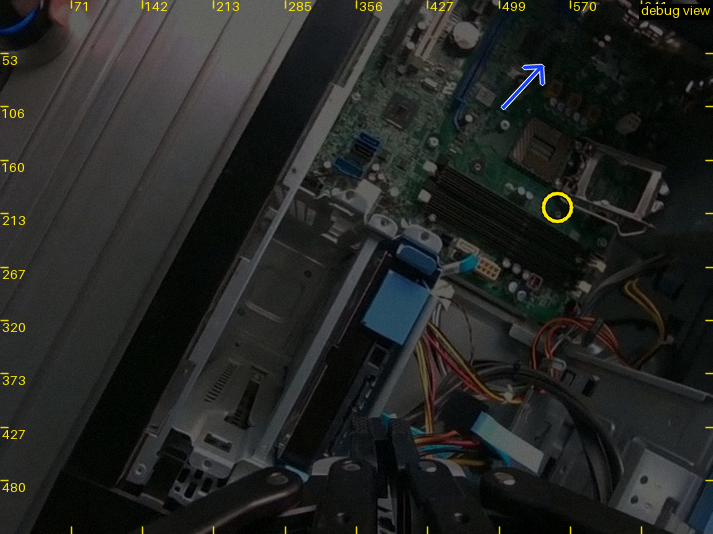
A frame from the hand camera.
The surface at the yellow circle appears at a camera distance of 34 centimeters.
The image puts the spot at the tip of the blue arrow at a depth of 34 centimeters.
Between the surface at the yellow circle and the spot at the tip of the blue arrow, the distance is 11 centimeters.
